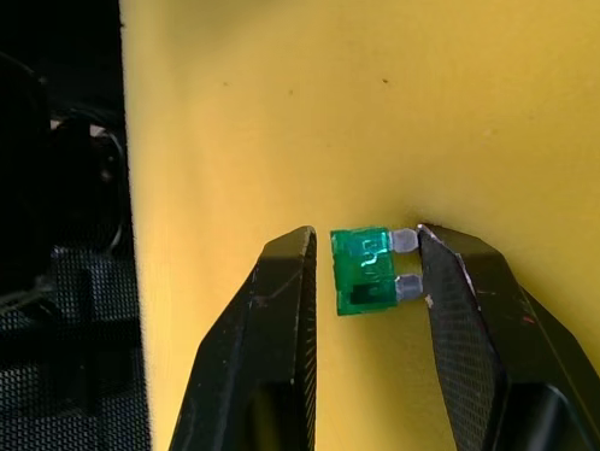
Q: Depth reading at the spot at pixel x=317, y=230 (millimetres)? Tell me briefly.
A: The spot at pixel x=317, y=230 lies at roughly 111 mm from the camera.
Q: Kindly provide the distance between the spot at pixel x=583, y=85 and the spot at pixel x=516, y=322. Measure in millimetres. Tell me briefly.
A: From the spot at pixel x=583, y=85 to the spot at pixel x=516, y=322 it is 38 mm.
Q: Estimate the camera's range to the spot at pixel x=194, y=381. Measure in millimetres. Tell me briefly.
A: Looking through the camera, the spot at pixel x=194, y=381 is about 64 mm away.
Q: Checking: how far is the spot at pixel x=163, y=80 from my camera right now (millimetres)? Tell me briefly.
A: From where the picture was taken, the spot at pixel x=163, y=80 is about 170 mm away.
